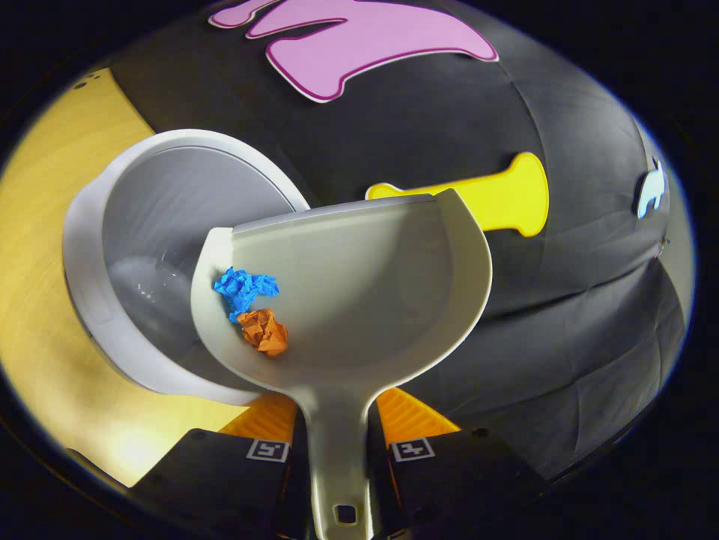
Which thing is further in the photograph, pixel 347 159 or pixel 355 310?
pixel 347 159

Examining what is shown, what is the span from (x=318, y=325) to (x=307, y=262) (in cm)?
4.8

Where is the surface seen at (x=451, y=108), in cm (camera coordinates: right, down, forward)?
(12.2, -22.8, 21.9)

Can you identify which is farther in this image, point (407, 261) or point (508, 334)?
point (508, 334)

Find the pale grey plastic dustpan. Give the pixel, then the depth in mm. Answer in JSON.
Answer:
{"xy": [344, 299], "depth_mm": 149}

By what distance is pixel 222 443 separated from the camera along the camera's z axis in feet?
0.171

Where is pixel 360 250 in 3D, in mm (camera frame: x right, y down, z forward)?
(1, -15, 157)

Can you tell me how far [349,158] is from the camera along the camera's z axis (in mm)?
300

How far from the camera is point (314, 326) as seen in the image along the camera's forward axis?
14.5 cm

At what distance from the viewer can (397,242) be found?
15.7cm

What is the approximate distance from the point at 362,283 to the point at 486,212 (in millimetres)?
287

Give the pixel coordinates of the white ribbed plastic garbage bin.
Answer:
(155, 224)

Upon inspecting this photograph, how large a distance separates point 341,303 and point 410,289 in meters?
0.044

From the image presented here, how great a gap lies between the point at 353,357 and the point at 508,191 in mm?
338

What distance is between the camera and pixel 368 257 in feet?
0.509

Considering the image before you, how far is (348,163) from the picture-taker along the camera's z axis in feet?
1.005

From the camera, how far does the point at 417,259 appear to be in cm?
15.3

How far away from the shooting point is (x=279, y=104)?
0.760 ft

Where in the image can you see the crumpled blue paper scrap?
(244,289)
